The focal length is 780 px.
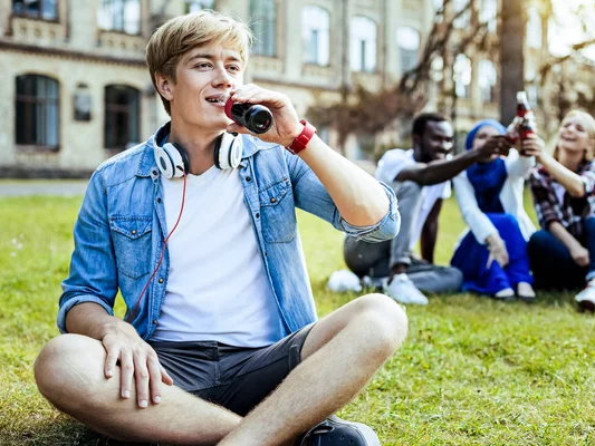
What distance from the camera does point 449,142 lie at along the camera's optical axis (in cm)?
671

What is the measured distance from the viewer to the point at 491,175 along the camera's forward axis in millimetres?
6622

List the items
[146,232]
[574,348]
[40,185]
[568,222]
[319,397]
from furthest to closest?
[40,185] > [568,222] > [574,348] > [146,232] > [319,397]

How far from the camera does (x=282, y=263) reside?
301 cm

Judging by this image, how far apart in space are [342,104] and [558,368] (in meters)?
28.3

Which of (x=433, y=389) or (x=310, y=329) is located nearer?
(x=310, y=329)

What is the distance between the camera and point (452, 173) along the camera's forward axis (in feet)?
20.3

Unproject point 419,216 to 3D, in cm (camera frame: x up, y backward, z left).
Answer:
(6, -696, -109)

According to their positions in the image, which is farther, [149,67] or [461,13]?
[461,13]

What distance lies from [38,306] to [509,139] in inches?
149

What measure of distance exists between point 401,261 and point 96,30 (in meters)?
25.0

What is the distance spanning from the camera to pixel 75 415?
2.61 meters

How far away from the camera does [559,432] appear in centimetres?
313

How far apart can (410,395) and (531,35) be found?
12.5 m

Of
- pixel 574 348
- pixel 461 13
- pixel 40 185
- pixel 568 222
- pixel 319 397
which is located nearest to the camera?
pixel 319 397

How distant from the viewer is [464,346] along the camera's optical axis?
4709 mm

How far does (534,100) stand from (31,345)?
36306 millimetres

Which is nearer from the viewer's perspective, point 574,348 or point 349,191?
point 349,191

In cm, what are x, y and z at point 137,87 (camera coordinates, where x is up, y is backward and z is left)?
(518, -2977, 610)

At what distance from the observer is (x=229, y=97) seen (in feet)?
9.19

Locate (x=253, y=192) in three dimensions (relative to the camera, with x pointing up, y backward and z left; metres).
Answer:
(0.12, -3.04, 0.17)

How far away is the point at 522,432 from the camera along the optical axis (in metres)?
3.20

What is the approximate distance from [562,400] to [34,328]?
329cm
